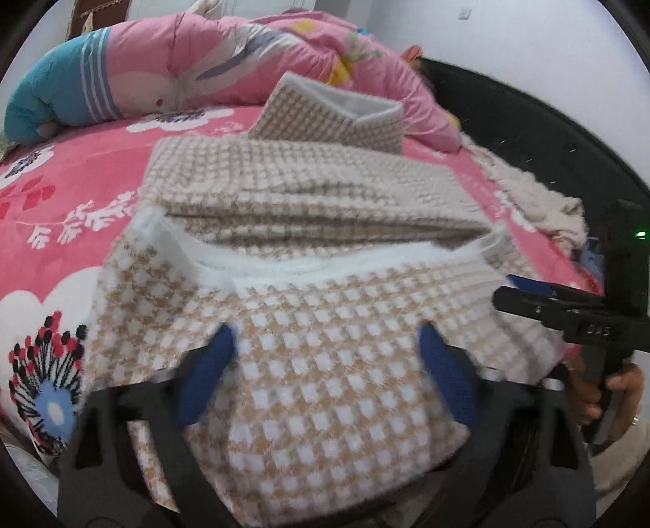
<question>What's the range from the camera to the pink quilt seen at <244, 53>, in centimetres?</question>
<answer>41.7 centimeters.</answer>
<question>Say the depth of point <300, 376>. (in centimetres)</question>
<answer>11.3 centimeters.</answer>
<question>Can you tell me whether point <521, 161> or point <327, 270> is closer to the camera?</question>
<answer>Point <327, 270>.</answer>
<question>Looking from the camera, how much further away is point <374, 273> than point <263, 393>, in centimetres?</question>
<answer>5.9 centimeters.</answer>
